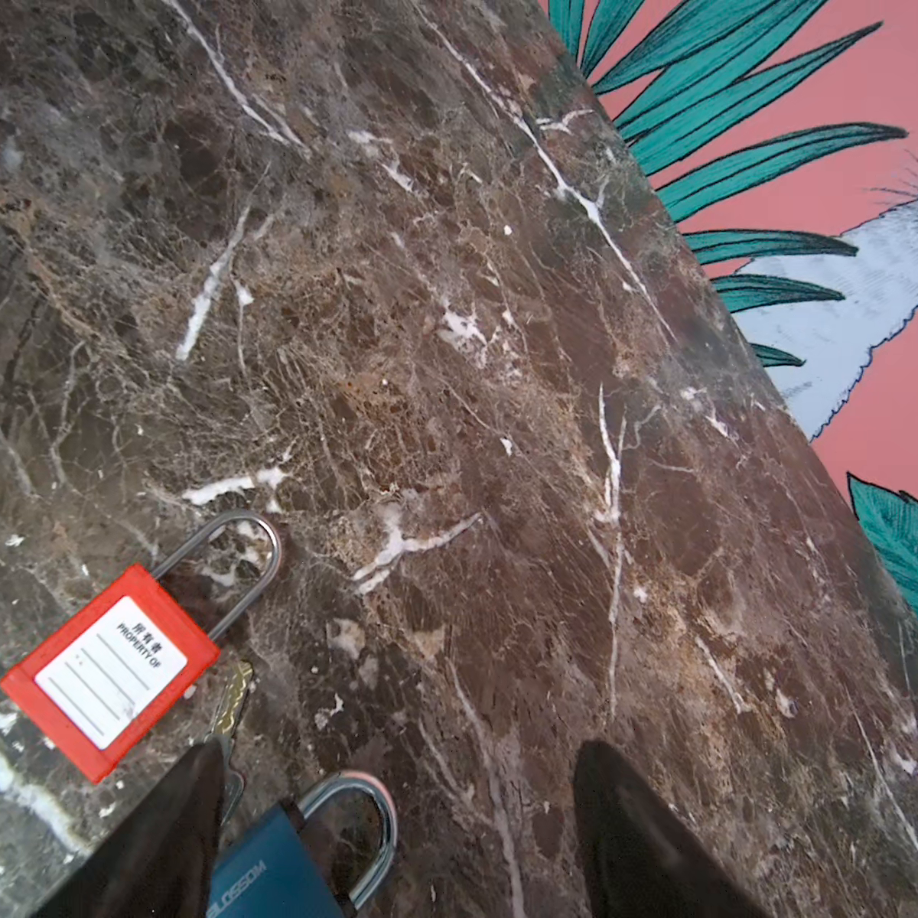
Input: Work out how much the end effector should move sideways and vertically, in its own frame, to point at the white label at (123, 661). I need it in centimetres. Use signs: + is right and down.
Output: (-7.9, 2.9)
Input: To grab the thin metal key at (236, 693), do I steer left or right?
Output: left
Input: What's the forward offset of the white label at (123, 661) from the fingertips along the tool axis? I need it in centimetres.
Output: 5.3
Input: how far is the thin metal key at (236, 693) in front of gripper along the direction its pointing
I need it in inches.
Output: 2.7
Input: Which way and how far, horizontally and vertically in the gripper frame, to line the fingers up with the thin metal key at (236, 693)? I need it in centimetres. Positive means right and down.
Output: (-5.4, 5.8)
